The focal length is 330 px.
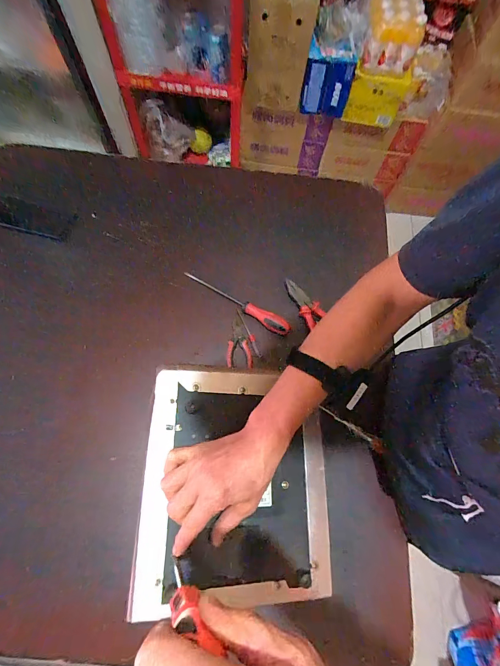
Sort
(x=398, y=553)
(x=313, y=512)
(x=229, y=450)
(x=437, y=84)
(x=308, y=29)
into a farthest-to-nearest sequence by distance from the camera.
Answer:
1. (x=437, y=84)
2. (x=308, y=29)
3. (x=398, y=553)
4. (x=313, y=512)
5. (x=229, y=450)

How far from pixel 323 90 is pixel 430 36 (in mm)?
354

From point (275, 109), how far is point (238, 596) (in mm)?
1530

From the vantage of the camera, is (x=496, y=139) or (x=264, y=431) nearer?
(x=264, y=431)

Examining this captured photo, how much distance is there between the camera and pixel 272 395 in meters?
0.405

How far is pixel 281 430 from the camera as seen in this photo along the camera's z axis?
1.269 ft

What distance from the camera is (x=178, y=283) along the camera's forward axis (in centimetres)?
63.9

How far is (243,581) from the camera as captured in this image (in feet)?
1.283

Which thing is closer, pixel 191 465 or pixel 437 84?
pixel 191 465

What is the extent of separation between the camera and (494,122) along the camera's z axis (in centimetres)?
102.9

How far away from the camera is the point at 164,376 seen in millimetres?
437

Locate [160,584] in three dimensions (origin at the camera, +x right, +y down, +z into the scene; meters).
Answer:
(-0.098, 0.274, 0.361)

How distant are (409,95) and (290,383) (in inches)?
50.87

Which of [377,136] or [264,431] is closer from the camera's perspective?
[264,431]

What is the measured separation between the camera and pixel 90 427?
576mm

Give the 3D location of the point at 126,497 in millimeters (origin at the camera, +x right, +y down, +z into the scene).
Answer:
(-215, 286, 574)

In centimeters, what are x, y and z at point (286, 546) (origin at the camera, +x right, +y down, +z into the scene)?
(4.6, 26.9, 41.7)

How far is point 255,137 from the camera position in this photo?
133.5 cm

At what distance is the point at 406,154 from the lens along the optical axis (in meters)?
1.351

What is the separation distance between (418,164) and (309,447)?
3.766 feet

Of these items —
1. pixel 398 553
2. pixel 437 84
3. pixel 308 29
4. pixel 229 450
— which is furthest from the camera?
pixel 437 84

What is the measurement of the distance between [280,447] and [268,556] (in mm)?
145

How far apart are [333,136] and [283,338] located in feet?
3.125
